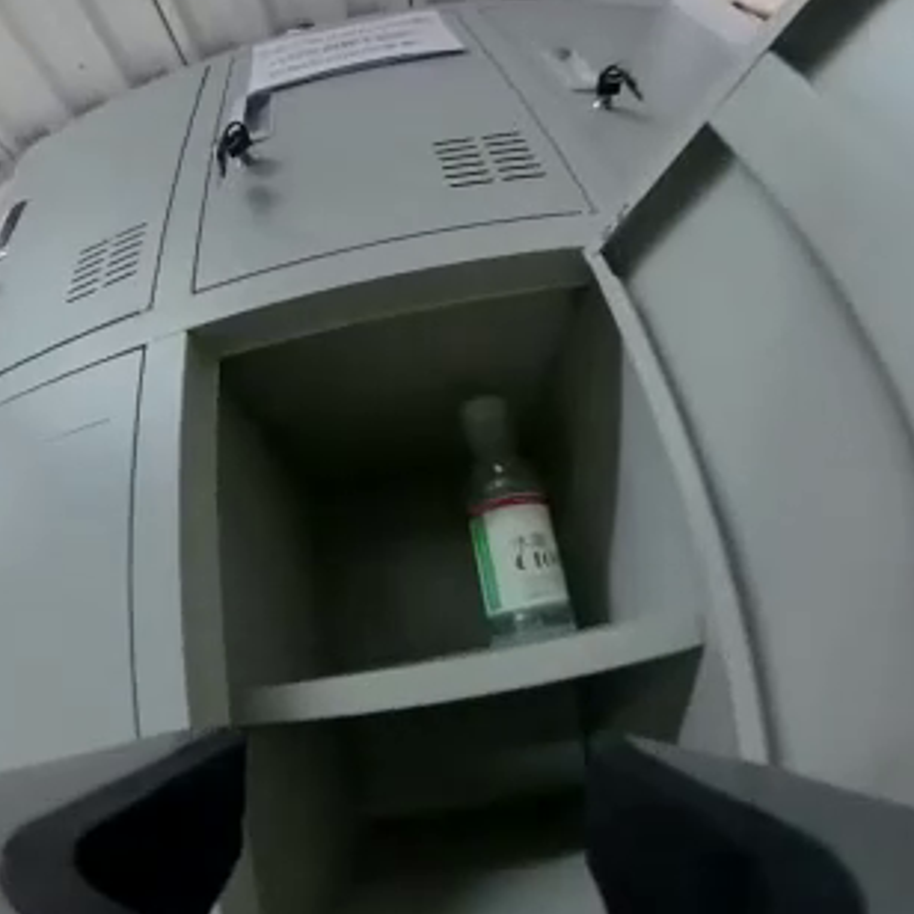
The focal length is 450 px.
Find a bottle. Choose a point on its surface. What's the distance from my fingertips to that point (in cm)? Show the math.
Where the fingertips would meet: at (374, 725), depth: about 10.7 cm
Bottle: at (511, 535), depth: about 32.2 cm
Ahead = object depth - fingertip depth = 32.2 - 10.7 = 21.5 cm
Right of the fingertips: about 8.7 cm
Down from the fingertips: about -3.8 cm
Straight-line distance = sqrt(ahead^2 + right^2 + down^2) = sqrt(21.5^2 + 8.7^2 + (-3.8)^2) = 23.5 cm
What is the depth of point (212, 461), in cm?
24.6
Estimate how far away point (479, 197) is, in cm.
25.1
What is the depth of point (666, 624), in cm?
22.1
